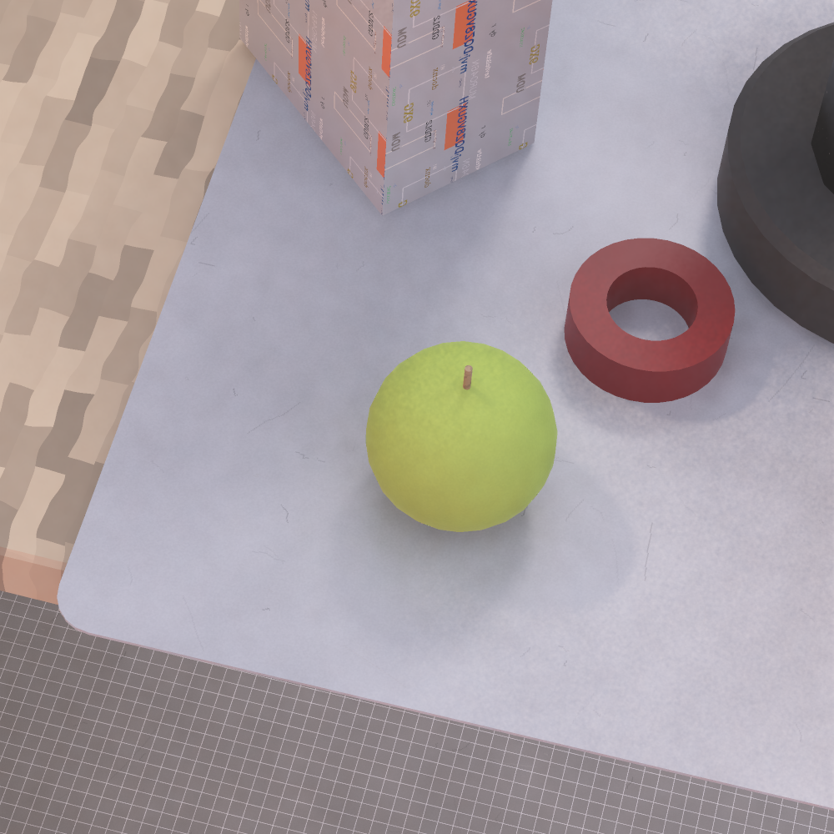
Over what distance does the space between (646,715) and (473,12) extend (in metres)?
0.244

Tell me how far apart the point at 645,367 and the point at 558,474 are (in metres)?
0.047

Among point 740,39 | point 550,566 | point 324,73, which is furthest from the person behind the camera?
point 740,39

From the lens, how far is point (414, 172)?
90.1 cm

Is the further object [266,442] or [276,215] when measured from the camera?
[276,215]

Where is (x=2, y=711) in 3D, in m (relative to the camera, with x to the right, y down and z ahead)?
(-0.274, 0.195, 1.648)

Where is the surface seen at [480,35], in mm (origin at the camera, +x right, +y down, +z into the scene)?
(22, -131, 860)

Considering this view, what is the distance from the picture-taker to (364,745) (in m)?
1.646

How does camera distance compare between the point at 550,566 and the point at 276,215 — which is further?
the point at 276,215

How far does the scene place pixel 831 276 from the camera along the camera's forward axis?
0.862 metres

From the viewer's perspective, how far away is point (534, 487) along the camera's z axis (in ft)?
2.657

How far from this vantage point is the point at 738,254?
2.947 ft

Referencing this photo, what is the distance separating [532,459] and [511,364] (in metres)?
0.032

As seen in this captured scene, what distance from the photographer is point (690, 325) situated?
2.902 ft

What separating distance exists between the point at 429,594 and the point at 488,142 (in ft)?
0.605

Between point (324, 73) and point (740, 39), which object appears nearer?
point (324, 73)

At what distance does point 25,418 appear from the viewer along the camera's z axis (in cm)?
85.6

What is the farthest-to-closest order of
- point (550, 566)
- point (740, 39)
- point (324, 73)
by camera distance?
point (740, 39)
point (324, 73)
point (550, 566)

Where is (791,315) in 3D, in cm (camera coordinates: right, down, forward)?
(13.3, -3.6, 88.7)

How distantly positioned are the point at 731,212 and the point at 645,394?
8.0 cm

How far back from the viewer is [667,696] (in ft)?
2.642

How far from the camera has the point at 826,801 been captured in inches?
30.99

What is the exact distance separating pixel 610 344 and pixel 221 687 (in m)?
0.855
